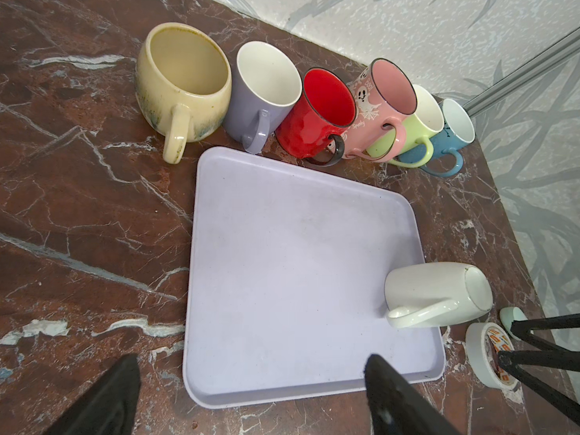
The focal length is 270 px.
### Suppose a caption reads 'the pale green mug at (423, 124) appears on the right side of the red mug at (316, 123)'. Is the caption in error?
no

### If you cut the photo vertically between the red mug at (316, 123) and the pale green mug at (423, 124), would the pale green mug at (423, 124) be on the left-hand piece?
no

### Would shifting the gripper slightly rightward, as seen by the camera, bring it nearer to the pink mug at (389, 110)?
yes

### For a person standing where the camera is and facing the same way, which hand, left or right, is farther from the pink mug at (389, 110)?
left

